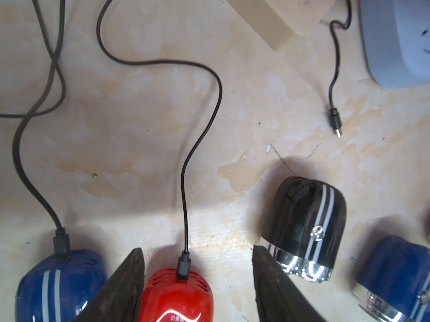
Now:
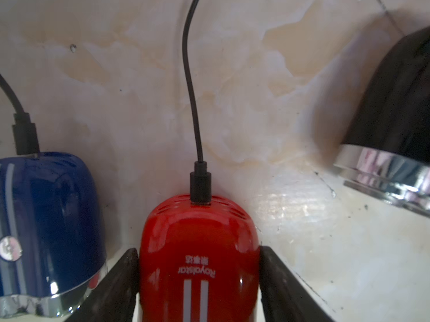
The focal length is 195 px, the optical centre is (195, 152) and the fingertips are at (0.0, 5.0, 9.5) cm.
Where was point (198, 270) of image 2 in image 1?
out of view
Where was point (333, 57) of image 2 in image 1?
[256, 181]
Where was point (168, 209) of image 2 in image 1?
[159, 281]
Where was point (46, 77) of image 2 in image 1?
[73, 195]
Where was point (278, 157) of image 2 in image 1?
[228, 241]
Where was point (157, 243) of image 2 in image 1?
[150, 309]
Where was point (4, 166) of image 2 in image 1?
[52, 272]
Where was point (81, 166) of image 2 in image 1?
[99, 260]
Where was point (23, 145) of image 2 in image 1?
[62, 253]
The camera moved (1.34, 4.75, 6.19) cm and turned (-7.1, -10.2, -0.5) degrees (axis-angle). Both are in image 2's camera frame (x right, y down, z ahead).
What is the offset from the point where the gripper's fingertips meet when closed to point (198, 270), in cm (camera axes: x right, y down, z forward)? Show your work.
Same point in image 1: out of view, so can't triangulate
Estimated depth: about 7.6 cm
Right of the camera: about 0.1 cm
Down from the camera: about 4.3 cm
Offset = (right, down, depth) - fingertips = (0.1, 4.3, 7.6) - (0.0, 5.0, 9.5) = (0.1, -0.7, -1.9) cm
Would the fingertips close on that exact spot? maybe
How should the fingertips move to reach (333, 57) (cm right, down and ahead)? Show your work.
Same point in image 1: (256, 181)
Lens distortion: small, but non-square pixels can throw off triangulation
Estimated depth: about 9.5 cm
Right of the camera: about 6.8 cm
Down from the camera: about -4.3 cm
Offset = (right, down, depth) - fingertips = (6.8, -4.3, 9.5) - (0.0, 5.0, 9.5) = (6.8, -9.3, 0.0) cm
Would the fingertips close on that exact spot? no
